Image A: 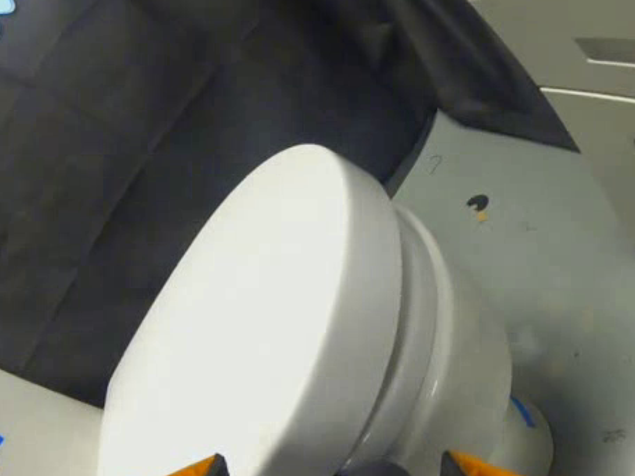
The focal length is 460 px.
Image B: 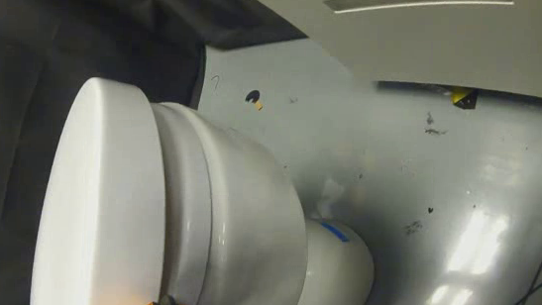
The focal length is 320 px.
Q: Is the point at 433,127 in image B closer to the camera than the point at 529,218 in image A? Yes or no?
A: yes
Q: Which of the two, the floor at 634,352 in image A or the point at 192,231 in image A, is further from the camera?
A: point at 192,231 in image A
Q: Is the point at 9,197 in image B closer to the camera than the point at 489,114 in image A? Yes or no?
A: yes
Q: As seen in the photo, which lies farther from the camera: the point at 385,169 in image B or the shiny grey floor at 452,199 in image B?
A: point at 385,169 in image B
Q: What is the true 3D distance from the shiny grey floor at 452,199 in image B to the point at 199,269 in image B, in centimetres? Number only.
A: 41.3
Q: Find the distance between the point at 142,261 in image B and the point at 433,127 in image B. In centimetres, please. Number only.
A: 48.6
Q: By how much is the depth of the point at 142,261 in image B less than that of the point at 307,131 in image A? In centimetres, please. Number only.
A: 91.6
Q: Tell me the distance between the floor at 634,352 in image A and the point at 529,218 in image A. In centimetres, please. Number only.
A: 32.7
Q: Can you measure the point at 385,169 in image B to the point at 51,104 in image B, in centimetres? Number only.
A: 90.1
